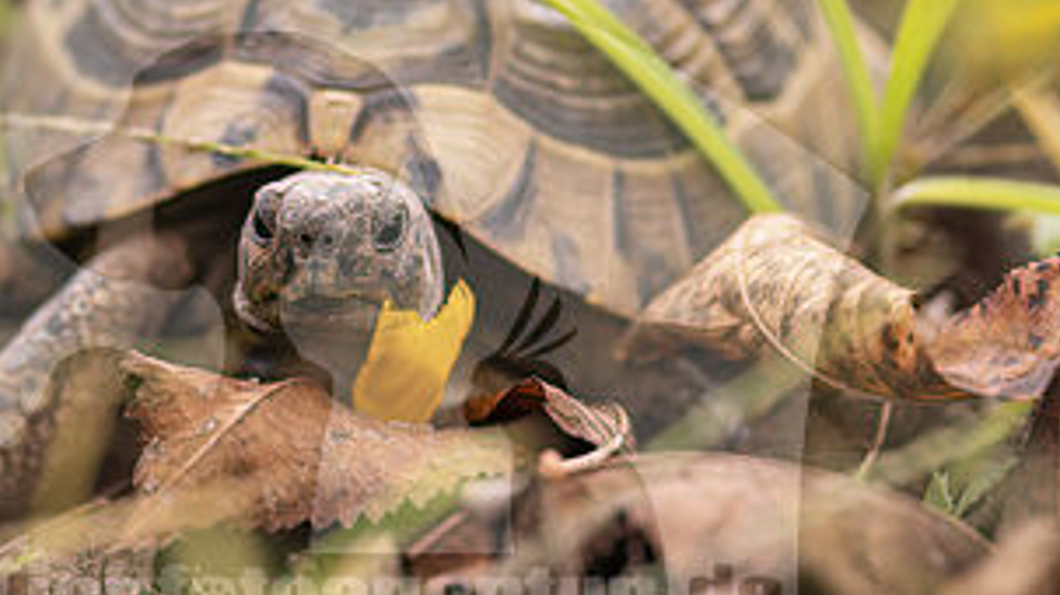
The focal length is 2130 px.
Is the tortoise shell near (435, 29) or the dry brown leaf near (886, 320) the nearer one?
the dry brown leaf
